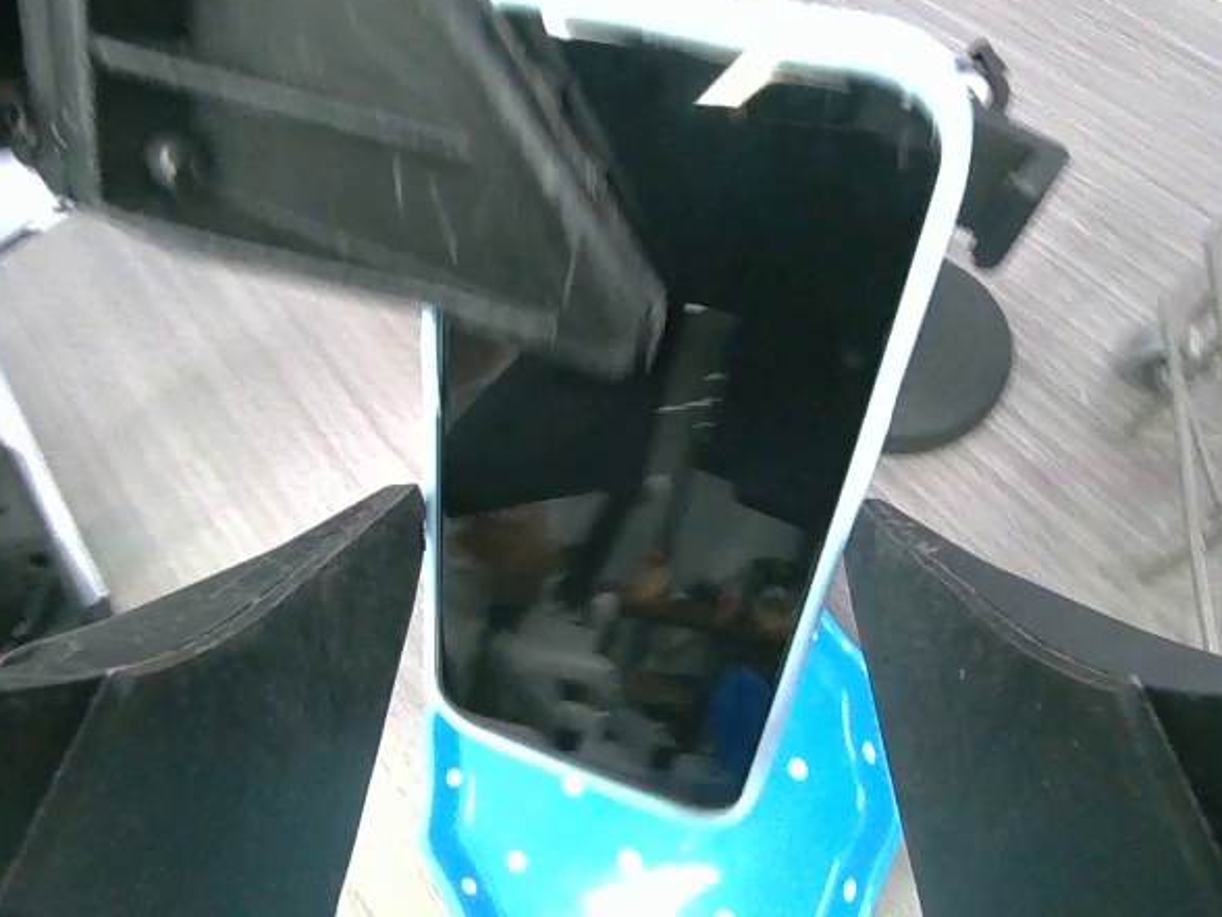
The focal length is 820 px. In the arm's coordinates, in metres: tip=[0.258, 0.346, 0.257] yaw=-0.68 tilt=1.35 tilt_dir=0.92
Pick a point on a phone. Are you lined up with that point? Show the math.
Phone: at (639, 531)
Spot straight below the gripper: (630, 515)
Offset right in the image ≈ 0.002 m
Offset up in the image ≈ -0.006 m
Image right, in the arm's axes = (cos(yaw), sin(yaw)) = (cos(-0.68), sin(-0.68)) = (0.778, -0.629)
Image up, in the arm's axes = (-sin(yaw), cos(yaw)) = (0.629, 0.778)
Move = offset right × image right + offset up × image up = 0.002 × (0.778, -0.629) + (-0.006) × (0.629, 0.778) = (-0.002, -0.006) m
Goal = tip + move = (0.258, 0.346) + (-0.002, -0.006) = (0.256, 0.340) m
Length of the move = √((-0.002)² + (-0.006)²) = 0.006 m
Lined up (within 0.02 m)? 0.006 < 0.02, so yes
